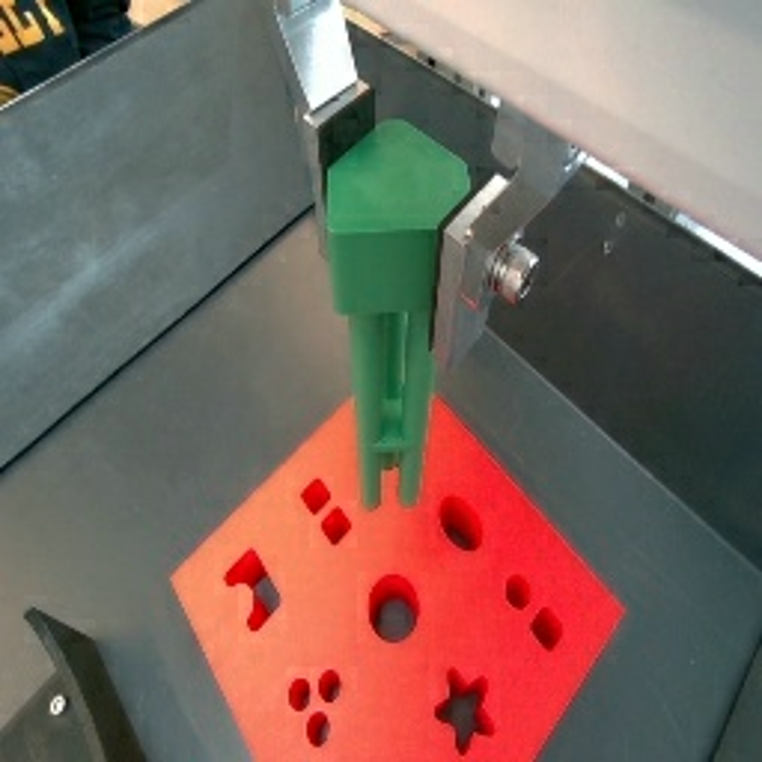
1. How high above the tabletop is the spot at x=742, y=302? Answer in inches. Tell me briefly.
Its height is 5.9 inches.
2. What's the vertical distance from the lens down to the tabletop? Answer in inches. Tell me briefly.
It's 15.2 inches up.
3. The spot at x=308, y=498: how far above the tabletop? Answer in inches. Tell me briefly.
It's 1.5 inches up.
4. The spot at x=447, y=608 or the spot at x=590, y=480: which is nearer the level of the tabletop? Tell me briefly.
The spot at x=590, y=480 is lower.
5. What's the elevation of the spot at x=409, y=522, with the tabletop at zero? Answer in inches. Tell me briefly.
It's 2.0 inches up.
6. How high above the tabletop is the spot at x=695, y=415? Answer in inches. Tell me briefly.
It's 2.7 inches up.
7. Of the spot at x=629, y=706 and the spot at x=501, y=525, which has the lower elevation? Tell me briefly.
It's the spot at x=629, y=706.
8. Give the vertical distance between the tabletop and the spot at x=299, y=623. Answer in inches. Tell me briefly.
Its height is 2.0 inches.
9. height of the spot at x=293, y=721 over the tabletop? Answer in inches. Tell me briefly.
Its height is 2.0 inches.
